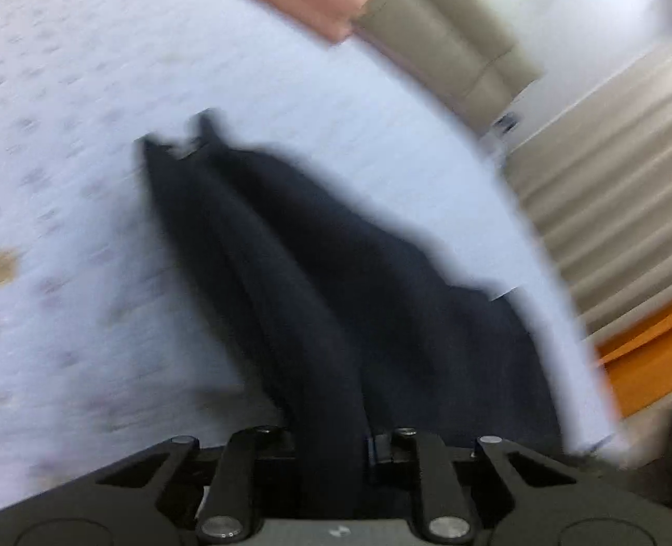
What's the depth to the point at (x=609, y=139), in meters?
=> Depth: 1.65 metres.
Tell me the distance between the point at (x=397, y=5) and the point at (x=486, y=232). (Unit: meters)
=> Around 1.13 metres.
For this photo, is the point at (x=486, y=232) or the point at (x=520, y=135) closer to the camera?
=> The point at (x=486, y=232) is nearer.
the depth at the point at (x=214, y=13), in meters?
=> Its depth is about 0.57 metres.
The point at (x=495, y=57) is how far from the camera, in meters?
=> It's 1.58 metres away.
